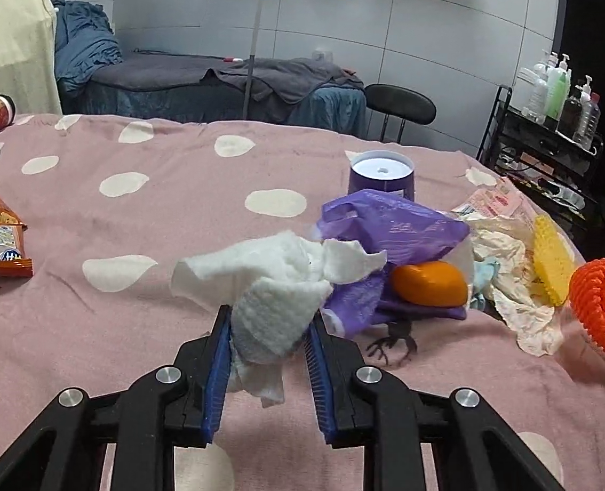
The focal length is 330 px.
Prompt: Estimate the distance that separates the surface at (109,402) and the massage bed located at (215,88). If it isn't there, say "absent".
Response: Around 104.0 cm.

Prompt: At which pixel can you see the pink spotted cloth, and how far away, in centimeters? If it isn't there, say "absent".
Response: (66,327), 18.8 cm

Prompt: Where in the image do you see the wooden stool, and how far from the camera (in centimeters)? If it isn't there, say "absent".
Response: absent

